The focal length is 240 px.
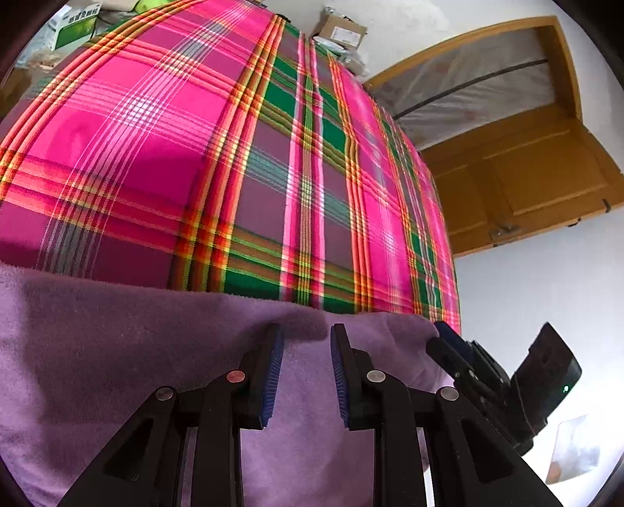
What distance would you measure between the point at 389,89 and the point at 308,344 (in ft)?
5.804

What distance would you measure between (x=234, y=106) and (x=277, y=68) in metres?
0.118

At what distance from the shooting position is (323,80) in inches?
10.95

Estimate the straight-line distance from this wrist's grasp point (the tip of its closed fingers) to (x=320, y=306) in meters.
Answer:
0.041

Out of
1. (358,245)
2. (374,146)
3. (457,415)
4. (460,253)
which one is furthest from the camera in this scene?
(460,253)

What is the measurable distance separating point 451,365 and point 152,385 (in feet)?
0.685

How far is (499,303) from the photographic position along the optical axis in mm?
1052

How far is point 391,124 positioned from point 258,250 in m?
0.513

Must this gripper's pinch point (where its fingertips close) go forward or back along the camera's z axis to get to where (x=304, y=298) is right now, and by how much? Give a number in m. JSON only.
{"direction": "forward", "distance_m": 0.030}

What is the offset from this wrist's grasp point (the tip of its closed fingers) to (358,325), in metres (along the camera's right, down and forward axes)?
(0.032, 0.004, 0.026)

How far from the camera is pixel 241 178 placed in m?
0.143

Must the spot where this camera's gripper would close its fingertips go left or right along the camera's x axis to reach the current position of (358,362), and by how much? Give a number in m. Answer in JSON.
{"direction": "right", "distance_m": 0.019}

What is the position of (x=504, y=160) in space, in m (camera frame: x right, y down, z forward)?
(1.239, -0.696, 1.057)

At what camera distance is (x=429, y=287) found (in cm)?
35.2

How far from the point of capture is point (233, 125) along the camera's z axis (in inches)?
5.74

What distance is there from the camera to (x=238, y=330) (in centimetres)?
10.4

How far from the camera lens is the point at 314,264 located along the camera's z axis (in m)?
0.174

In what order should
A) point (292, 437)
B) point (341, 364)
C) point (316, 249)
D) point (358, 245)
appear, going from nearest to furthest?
point (341, 364) → point (292, 437) → point (316, 249) → point (358, 245)

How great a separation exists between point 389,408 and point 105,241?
0.431 feet

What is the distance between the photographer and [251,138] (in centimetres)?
15.6

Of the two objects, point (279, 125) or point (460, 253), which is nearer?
point (279, 125)

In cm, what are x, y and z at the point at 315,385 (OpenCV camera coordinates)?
(0.2, 6.7, 12.6)

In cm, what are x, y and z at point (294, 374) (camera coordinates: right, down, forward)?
(-0.9, 5.7, 12.1)

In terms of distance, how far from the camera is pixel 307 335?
13.1 centimetres

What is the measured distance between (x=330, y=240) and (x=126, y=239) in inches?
5.79

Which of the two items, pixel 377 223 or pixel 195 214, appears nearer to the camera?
pixel 195 214
